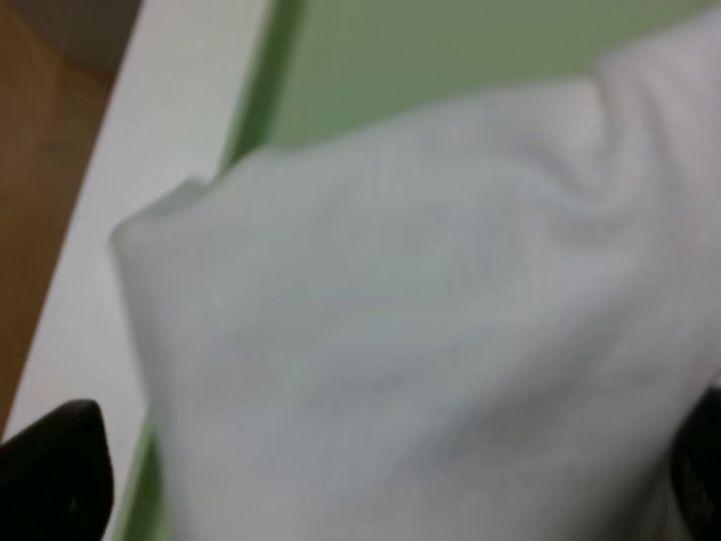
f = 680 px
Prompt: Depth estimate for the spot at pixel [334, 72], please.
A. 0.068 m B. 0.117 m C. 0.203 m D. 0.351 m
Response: C

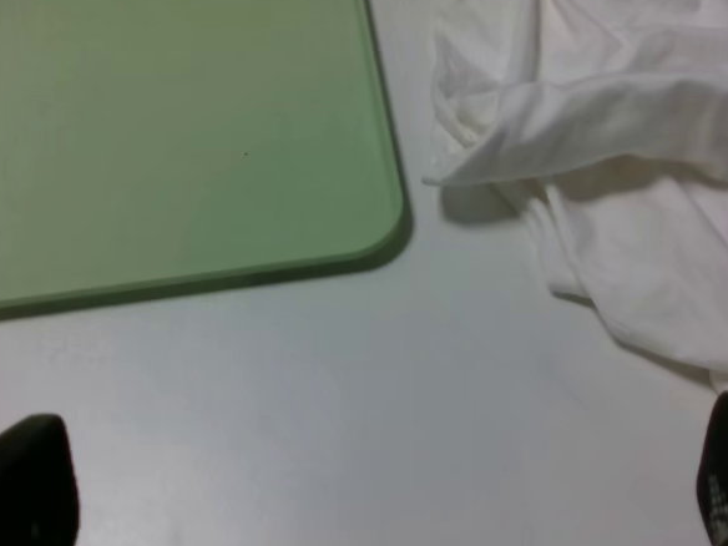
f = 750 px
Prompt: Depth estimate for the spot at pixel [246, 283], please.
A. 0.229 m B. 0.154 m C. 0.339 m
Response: C

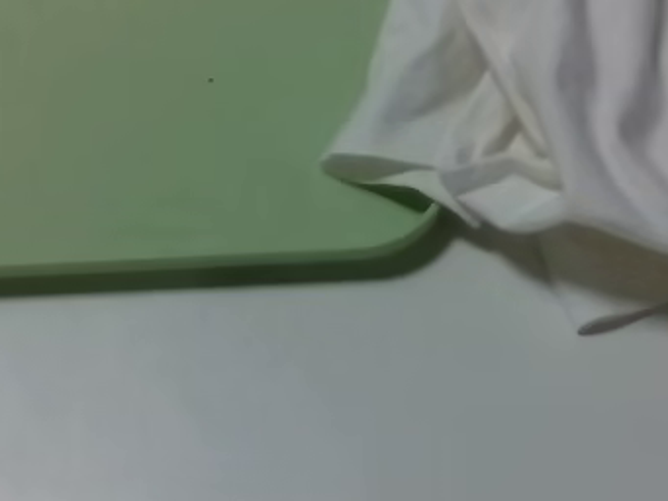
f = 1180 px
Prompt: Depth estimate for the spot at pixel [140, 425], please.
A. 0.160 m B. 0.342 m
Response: B

